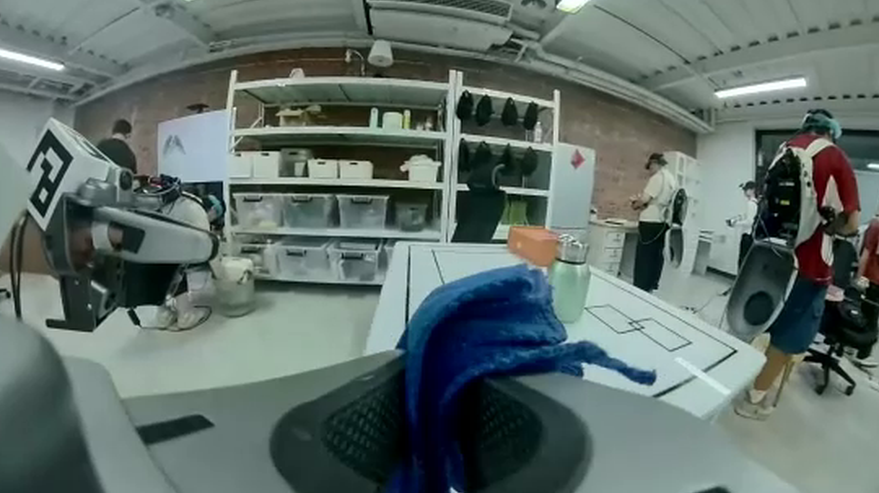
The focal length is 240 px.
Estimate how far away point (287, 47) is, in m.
2.189
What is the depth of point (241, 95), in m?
2.130
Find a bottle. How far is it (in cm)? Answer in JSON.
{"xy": [568, 274], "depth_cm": 36.4}
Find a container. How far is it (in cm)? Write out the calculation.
Pixel: (358, 210)
Edges: (341, 212), (386, 212)
Apparent size = 386 − 341 = 45 px
Physical size ≈ 39.3 cm
Distance = focal length × physical size ÷ apparent size = 240 × 39.3 ÷ 45 = 209.6 cm
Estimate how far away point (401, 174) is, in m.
2.593
